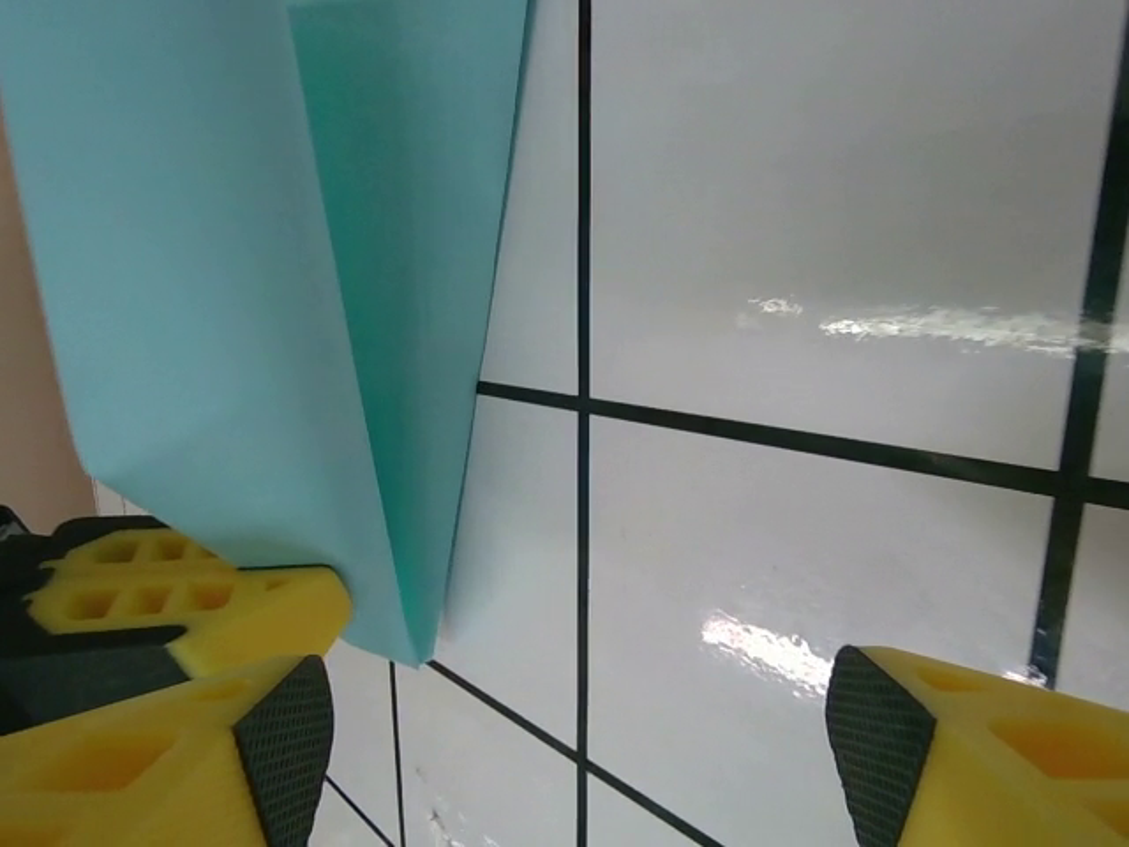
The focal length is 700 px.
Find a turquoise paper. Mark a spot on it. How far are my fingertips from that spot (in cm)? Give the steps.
Where the fingertips would meet: at (579, 688), depth: about 9.3 cm
Turquoise paper: at (288, 440), depth: about 15.2 cm
Forward = object depth - fingertip depth = 15.2 - 9.3 = 5.9 cm
Right of the fingertips: about -6.2 cm
Down from the fingertips: about -3.2 cm
Total distance = sqrt(forward^2 + right^2 + down^2) = sqrt(5.9^2 + (-6.2)^2 + (-3.2)^2) = 9.1 cm
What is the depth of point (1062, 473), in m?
0.103
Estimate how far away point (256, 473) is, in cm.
15.5
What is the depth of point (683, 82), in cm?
13.8
